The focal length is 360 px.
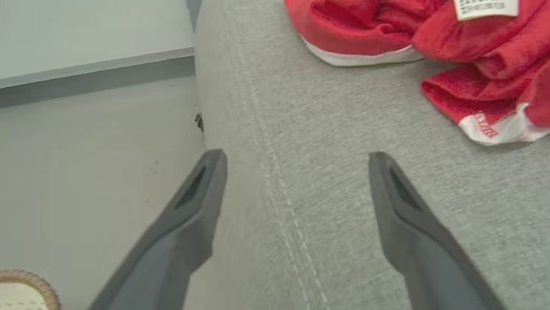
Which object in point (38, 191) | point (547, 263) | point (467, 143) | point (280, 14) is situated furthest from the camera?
point (38, 191)

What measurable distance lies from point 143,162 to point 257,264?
1.635 ft

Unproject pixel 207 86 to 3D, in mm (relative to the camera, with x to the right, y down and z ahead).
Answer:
(-62, -63, 330)

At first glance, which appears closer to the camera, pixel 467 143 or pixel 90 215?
pixel 467 143

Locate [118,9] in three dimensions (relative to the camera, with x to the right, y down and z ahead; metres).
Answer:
(-0.292, -0.271, 0.654)

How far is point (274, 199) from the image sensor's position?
204 mm

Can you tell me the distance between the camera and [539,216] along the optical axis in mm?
154

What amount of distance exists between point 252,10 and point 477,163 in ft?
0.743

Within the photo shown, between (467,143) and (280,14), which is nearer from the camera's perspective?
(467,143)

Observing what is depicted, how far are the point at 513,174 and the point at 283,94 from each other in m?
0.137

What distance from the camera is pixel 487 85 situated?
0.558 ft

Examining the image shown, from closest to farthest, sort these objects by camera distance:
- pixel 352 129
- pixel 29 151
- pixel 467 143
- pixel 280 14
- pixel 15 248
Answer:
pixel 467 143
pixel 352 129
pixel 280 14
pixel 15 248
pixel 29 151

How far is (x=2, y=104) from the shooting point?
2.510 ft

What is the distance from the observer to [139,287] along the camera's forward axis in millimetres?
68

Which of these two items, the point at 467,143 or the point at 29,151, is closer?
the point at 467,143

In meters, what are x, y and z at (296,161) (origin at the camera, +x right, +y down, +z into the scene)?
(0.012, 0.004, 0.205)

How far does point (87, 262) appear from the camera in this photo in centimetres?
52.8

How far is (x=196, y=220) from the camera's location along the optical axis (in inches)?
3.32

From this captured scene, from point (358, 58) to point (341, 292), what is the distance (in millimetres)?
137

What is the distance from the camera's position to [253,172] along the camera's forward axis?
0.223 m

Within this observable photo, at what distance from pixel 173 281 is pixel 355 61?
0.185 metres

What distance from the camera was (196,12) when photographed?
688 millimetres

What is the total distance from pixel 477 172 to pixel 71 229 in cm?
58.1
